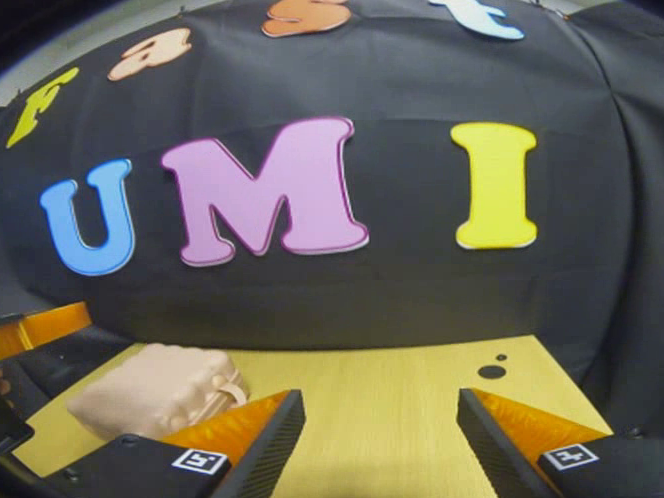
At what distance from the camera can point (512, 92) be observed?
407 millimetres

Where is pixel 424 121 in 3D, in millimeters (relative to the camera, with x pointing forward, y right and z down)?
(451, 144, -254)

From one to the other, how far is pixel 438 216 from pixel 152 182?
1.883 feet

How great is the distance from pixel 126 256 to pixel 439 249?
0.690 metres

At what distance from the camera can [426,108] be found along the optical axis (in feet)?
1.456

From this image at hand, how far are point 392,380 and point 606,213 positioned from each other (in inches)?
24.91

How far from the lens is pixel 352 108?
45.7 cm

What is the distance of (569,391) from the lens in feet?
1.141

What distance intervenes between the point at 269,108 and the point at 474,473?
718 mm

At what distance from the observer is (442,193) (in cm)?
48.5

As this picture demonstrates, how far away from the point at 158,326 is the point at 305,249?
0.468 metres

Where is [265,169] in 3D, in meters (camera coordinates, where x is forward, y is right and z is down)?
(0.499, -0.117, -0.159)

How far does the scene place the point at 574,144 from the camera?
1.362 ft

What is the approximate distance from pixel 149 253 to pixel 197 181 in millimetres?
220

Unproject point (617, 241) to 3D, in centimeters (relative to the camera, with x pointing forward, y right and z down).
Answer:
(45.7, 65.5, -6.3)

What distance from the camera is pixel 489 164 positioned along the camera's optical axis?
459mm

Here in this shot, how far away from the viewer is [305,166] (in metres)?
0.492

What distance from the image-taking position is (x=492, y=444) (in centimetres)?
7.3
